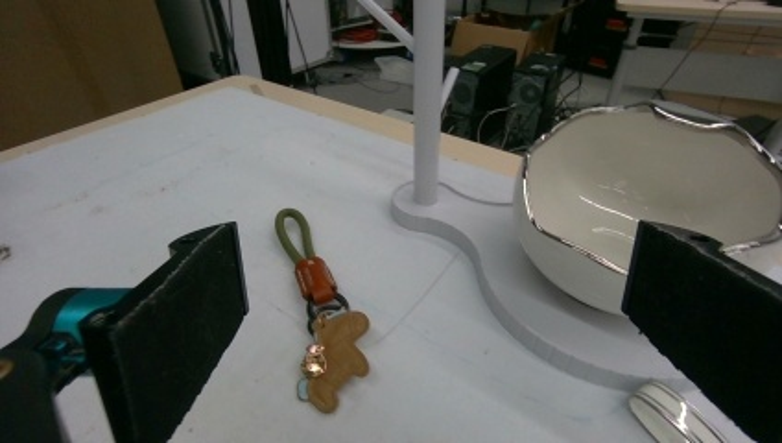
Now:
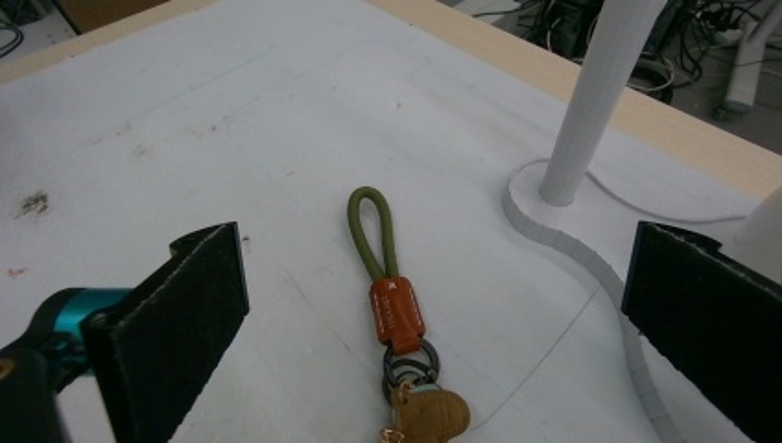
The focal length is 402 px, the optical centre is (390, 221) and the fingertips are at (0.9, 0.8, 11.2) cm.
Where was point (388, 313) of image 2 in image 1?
[309, 277]
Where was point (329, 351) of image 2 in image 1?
[264, 313]
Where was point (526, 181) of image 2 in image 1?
[404, 194]
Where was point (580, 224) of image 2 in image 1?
[443, 213]
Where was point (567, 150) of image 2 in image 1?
[421, 171]
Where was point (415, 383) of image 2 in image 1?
[330, 314]
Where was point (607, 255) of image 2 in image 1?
[461, 228]
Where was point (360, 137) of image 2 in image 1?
[283, 184]
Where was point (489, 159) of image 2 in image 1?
[381, 188]
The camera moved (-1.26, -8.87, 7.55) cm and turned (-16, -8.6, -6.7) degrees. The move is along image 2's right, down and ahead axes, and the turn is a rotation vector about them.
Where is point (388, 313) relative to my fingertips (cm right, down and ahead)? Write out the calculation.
Match in image 1: (309, 277)
Lens distortion: small
Without the rotation = (309, 277) rotated by (16, 8.6, 6.7) degrees = (371, 158)
Parallax in y = 158 - 313 = -155 px
Pixels from centre = 158 - 221 = -63 px
Depth = (focal length * move down - pixels from centre * move ahead) / parallax = (402 * (-8.87) - (-63) * 7.55) / (-155) = (-3565.74 - (-475.65)) / (-155) = -3090.09 / (-155) = 19.9 cm
Right of the camera = (x - centre x) * depth / focal length = (388 - 390) * 19.9 / 402 = -0.1 cm
Down from the camera = (y - centre y) * depth / focal length = (313 - 221) * 19.9 / 402 = 4.6 cm
Offset = (right, down, depth) - fingertips = (-0.1, 4.6, 19.9) - (0.9, 0.8, 11.2) = (-1.0, 3.8, 8.7) cm
Between the fingers? no
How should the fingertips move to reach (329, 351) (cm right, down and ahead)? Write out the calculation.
Match in image 1: (264, 313)
Lens distortion: small
Without the rotation = (264, 313) rotated by (16, 8.6, 6.7) degrees = (327, 187)
Parallax in y = 187 - 351 = -164 px
Pixels from centre = 187 - 221 = -34 px
Depth = (focal length * move down - pixels from centre * move ahead) / parallax = (402 * (-8.87) - (-34) * 7.55) / (-164) = (-3565.74 - (-256.7)) / (-164) = -3309.04 / (-164) = 20.2 cm
Right of the camera = (x - centre x) * depth / focal length = (329 - 390) * 20.2 / 402 = -3.1 cm
Down from the camera = (y - centre y) * depth / focal length = (351 - 221) * 20.2 / 402 = 6.5 cm
Offset = (right, down, depth) - fingertips = (-3.1, 6.5, 20.2) - (0.9, 0.8, 11.2) = (-4.0, 5.7, 9.0) cm
Between the fingers? no
